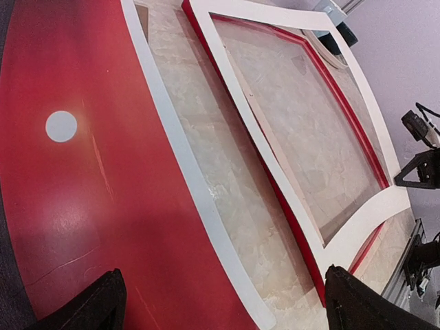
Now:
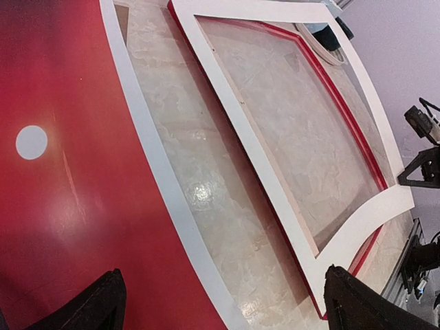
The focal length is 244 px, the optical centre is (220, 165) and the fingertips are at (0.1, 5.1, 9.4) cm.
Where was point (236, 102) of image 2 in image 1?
[245, 100]
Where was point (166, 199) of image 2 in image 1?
[188, 183]
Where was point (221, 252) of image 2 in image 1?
[238, 236]
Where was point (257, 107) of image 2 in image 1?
[268, 104]
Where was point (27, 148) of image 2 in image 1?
[56, 131]
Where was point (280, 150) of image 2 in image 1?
[290, 145]
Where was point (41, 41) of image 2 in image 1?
[67, 35]
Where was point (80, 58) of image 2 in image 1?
[105, 52]
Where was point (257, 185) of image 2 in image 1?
[267, 177]
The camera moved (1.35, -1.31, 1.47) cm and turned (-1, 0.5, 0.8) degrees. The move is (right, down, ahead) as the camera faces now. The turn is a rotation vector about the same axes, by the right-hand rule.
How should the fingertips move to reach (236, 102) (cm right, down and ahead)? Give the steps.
In image 1: (245, 100)
Lens distortion: too large to triangulate
Depth by eye ≈ 26.3 cm
Right of the camera ≈ 1.8 cm
Down from the camera ≈ -7.0 cm
From the fingertips = (right, down, depth) − fingertips = (1.8, -7.0, 26.3) − (0.1, 5.1, 9.4) = (1.7, -12.1, 16.9) cm
Would the fingertips close on that exact spot? no
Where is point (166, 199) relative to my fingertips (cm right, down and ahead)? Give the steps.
In image 1: (188, 183)
Lens distortion: too large to triangulate
Depth by eye ≈ 17.1 cm
Right of the camera ≈ -3.9 cm
Down from the camera ≈ 2.5 cm
From the fingertips = (right, down, depth) − fingertips = (-3.9, 2.5, 17.1) − (0.1, 5.1, 9.4) = (-4.0, -2.6, 7.7) cm
Would the fingertips close on that exact spot? no
